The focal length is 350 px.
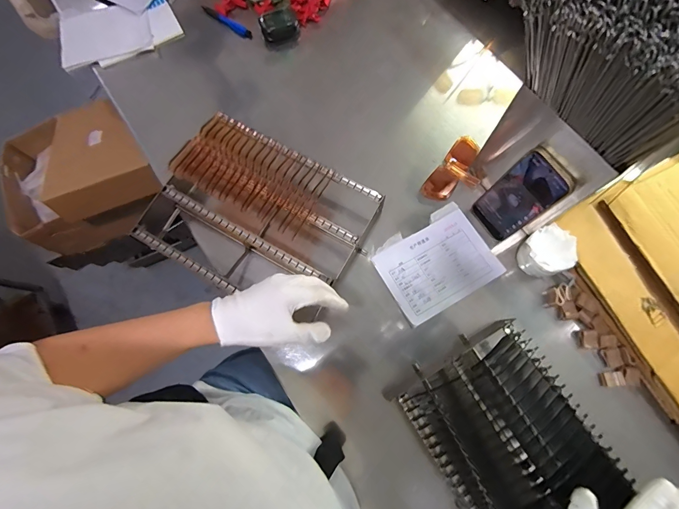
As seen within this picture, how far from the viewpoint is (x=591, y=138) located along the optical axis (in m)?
0.377

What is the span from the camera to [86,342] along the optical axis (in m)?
0.372

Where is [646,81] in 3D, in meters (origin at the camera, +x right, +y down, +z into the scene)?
(0.261, -0.147, 0.292)

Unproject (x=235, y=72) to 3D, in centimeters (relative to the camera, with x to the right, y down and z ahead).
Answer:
(-23.8, -41.8, 79.9)

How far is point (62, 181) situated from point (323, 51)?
0.817m

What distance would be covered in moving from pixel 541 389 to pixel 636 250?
10.13 inches

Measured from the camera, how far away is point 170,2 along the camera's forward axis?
0.691 metres

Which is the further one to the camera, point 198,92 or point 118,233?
point 118,233

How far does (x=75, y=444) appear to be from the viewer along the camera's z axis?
21.5 centimetres

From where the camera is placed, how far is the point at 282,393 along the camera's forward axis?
0.523 meters

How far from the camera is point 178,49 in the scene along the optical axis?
0.711 m

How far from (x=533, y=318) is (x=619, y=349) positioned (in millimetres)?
115

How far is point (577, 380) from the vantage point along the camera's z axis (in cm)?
51.6

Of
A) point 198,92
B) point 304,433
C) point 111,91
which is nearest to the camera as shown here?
point 304,433

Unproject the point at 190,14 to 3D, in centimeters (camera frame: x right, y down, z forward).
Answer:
(-29.5, -47.7, 69.3)

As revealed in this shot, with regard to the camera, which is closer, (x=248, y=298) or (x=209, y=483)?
(x=209, y=483)

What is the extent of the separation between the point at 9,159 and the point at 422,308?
117.8 centimetres

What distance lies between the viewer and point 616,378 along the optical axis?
1.628 feet

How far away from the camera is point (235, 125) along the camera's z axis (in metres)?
0.522

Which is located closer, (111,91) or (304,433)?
(304,433)

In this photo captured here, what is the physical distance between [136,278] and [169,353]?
1235 mm

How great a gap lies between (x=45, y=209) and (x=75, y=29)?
0.530 m

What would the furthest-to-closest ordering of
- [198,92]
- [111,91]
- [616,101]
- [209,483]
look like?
[198,92] > [111,91] > [616,101] > [209,483]
